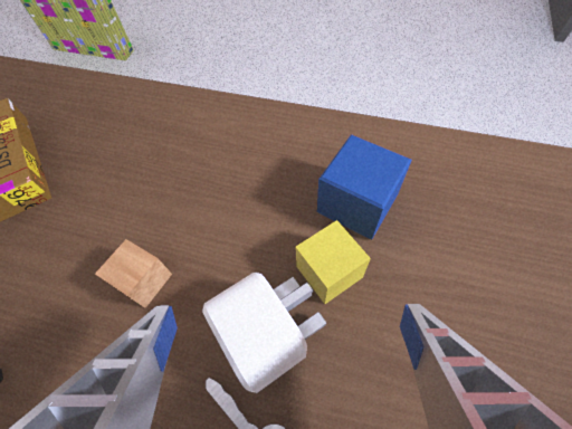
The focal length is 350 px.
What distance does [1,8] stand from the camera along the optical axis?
5.227ft

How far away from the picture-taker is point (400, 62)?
1.264 meters

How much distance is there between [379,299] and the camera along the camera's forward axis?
0.590ft

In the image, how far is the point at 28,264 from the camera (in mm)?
200

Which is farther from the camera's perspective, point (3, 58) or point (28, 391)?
point (3, 58)

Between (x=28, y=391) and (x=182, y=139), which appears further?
(x=182, y=139)

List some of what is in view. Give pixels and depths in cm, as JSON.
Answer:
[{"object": "plug", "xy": [260, 329], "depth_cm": 14.3}, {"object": "cube", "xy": [134, 273], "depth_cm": 17.0}, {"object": "key", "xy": [231, 407], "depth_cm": 15.5}, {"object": "block", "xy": [331, 261], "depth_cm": 16.4}]

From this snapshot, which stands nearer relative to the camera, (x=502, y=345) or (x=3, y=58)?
(x=502, y=345)

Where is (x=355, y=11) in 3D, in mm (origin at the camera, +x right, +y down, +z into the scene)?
(290, -842, 1442)

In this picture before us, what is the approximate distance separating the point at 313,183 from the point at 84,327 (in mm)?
150

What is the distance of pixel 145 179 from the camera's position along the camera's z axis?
228mm

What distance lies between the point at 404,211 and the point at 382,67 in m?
1.206

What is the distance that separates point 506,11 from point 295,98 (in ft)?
3.177

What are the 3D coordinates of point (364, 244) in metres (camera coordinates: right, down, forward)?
(0.045, 0.017, 0.196)

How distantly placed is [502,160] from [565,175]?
3.7 cm

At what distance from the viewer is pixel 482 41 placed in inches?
51.22

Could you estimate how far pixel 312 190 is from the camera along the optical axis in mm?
217

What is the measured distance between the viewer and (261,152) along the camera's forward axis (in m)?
0.235
